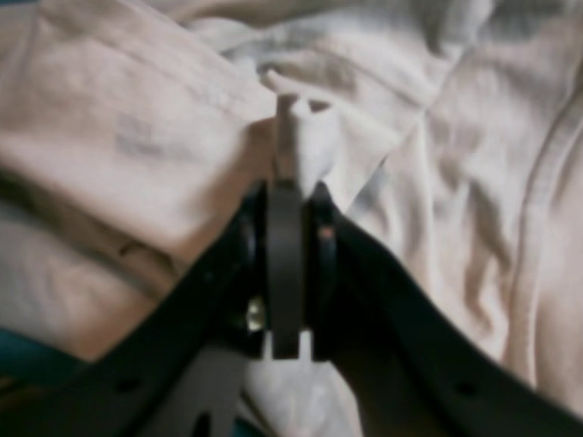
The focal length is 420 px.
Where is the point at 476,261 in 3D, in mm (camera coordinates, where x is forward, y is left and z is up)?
(155, -70, -16)

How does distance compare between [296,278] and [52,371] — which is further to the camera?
[52,371]

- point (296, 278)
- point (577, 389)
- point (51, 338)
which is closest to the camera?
point (296, 278)

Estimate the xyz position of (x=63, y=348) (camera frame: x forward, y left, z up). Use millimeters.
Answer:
(198, 109, -62)

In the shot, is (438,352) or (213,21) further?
(213,21)

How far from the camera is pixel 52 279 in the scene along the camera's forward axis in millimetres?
196

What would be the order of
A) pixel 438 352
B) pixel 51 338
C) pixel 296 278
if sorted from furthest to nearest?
pixel 51 338 > pixel 296 278 > pixel 438 352

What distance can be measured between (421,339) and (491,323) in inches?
4.11

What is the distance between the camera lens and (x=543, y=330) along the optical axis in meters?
0.15

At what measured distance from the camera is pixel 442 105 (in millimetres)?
162

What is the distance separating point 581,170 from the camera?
151 millimetres

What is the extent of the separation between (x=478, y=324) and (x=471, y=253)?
0.088ft

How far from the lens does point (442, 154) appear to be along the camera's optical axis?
160 mm

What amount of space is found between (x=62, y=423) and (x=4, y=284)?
18.9 cm

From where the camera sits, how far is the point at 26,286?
0.657 feet

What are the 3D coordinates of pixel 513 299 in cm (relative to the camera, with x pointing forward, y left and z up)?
(15.0, -8.1, -3.0)

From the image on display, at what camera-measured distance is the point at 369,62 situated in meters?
0.17

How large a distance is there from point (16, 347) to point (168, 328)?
0.19 metres

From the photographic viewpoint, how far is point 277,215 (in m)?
0.10

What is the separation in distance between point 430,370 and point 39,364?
8.33 inches

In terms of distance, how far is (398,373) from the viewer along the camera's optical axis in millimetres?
64

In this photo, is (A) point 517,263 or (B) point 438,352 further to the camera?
(A) point 517,263

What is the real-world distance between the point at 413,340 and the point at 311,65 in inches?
5.27
